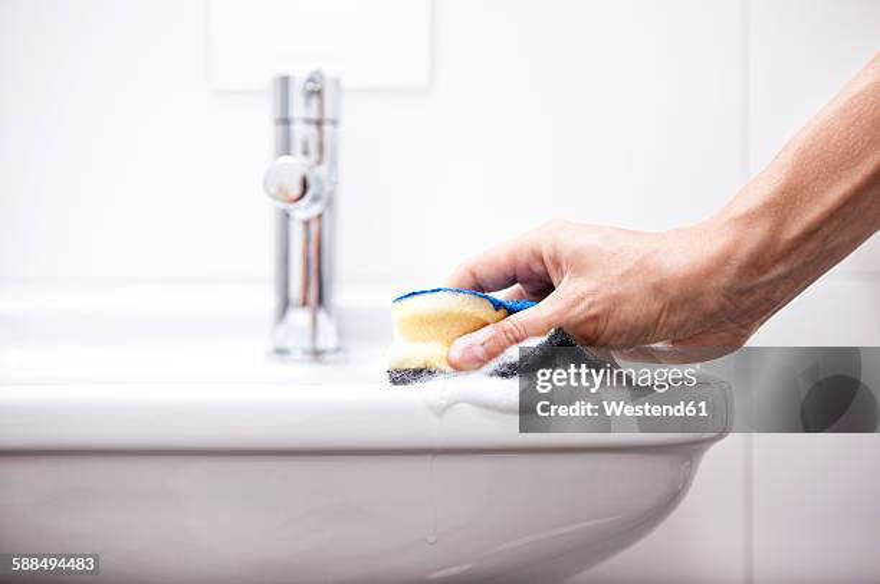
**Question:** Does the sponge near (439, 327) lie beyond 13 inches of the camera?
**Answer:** Yes

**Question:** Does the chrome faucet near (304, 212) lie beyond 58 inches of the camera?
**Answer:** No

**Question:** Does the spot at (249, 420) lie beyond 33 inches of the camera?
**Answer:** No

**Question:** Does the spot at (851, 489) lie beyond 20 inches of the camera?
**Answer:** Yes

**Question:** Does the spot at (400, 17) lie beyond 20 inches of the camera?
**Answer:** Yes

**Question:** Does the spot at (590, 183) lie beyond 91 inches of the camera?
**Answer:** No

